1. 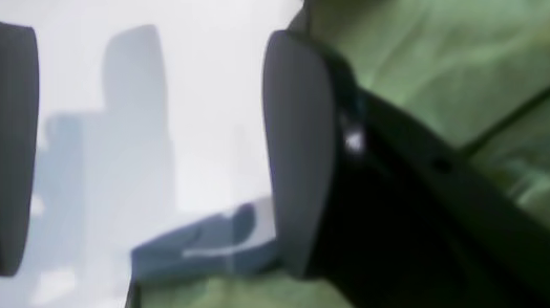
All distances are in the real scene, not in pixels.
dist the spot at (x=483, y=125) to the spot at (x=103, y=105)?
12.3 centimeters
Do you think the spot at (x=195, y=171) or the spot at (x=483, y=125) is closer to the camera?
the spot at (x=195, y=171)
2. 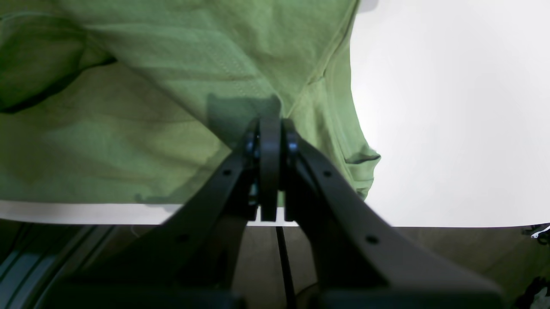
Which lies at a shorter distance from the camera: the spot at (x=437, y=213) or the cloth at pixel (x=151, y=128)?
the cloth at pixel (x=151, y=128)
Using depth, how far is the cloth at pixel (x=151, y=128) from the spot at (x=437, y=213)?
27.7 centimeters
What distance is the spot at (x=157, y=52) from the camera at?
13.2 centimeters
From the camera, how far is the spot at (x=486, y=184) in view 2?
23.5 centimeters
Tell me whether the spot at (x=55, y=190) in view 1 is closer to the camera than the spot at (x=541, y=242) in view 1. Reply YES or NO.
NO
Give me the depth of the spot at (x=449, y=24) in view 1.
18.9 centimeters
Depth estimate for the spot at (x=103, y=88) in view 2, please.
15.7 centimeters
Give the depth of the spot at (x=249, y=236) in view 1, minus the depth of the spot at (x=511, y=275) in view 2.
-146.1 centimeters
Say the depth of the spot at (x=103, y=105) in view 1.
16.3 centimeters
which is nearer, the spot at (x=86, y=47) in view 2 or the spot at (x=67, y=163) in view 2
the spot at (x=86, y=47) in view 2
